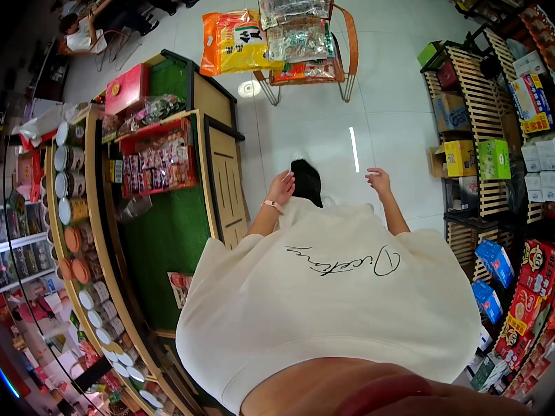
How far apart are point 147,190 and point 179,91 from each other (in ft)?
1.88

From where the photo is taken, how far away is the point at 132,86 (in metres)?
0.89

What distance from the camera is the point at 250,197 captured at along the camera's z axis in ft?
4.97

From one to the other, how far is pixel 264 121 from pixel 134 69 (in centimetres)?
100.1

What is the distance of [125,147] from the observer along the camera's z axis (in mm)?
837

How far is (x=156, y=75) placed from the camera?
0.98 m

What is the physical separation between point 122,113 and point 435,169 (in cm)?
208.3

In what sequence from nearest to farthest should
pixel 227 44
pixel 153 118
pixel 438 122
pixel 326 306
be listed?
pixel 326 306 → pixel 227 44 → pixel 153 118 → pixel 438 122

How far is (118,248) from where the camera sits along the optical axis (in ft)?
3.12

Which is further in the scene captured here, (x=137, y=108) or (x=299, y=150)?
(x=299, y=150)

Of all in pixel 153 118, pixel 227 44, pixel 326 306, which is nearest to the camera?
pixel 326 306

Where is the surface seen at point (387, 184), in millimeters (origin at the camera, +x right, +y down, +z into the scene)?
(333, -73, 582)

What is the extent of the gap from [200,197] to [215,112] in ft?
1.79

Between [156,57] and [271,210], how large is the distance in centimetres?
118.1

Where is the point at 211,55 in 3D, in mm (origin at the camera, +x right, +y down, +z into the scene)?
(-327, -735, 800)

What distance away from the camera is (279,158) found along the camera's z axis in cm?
141.8

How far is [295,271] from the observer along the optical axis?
0.875 feet

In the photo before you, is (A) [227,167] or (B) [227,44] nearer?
(B) [227,44]

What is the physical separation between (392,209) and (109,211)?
131.5cm

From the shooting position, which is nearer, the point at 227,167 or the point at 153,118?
the point at 153,118

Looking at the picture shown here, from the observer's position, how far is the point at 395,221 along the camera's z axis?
0.48m

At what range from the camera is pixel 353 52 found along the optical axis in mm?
775

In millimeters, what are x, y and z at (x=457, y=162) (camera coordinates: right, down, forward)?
(1155, -298, 981)
